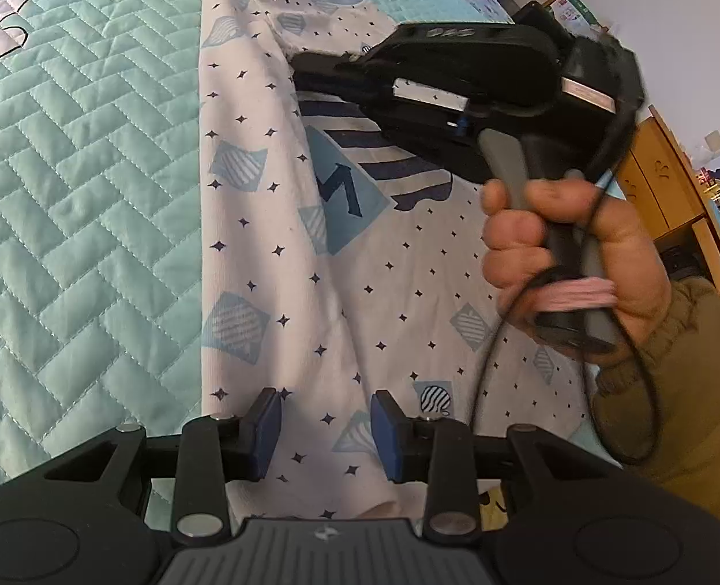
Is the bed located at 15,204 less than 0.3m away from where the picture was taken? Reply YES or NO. YES
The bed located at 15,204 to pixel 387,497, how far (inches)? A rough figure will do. 7in
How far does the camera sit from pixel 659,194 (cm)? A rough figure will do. 125cm
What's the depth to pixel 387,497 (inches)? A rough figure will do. 7in
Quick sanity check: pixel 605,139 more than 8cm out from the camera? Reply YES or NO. YES
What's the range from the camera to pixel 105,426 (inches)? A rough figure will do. 5in
